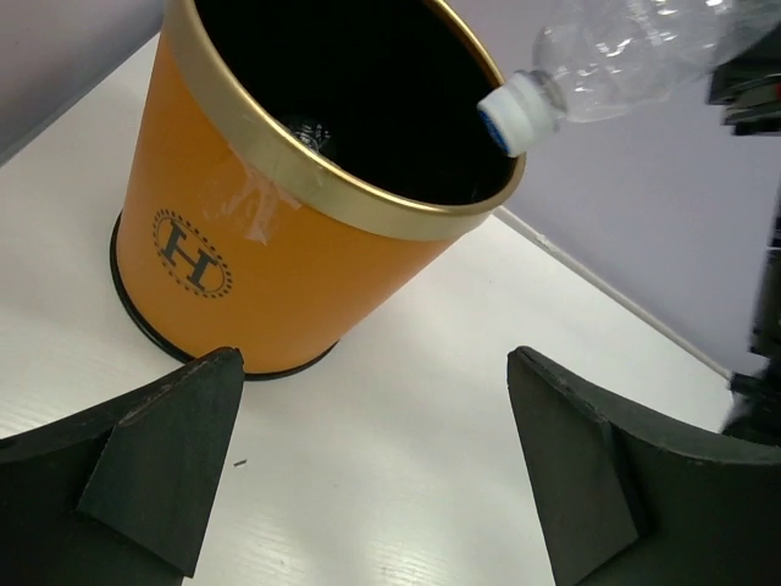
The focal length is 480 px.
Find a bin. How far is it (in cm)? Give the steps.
Position in the image: (262, 263)
Edges: (137, 142), (482, 220)
Apparent span = √((482 − 137)² + (220 − 142)²) = 354 px
Physical span ≈ 21.6 cm
Depth = focal length × physical span ÷ apparent span = 480 × 21.6 ÷ 354 = 29.3 cm
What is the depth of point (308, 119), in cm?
41.5
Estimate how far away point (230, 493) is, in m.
0.367
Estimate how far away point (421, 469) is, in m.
0.468
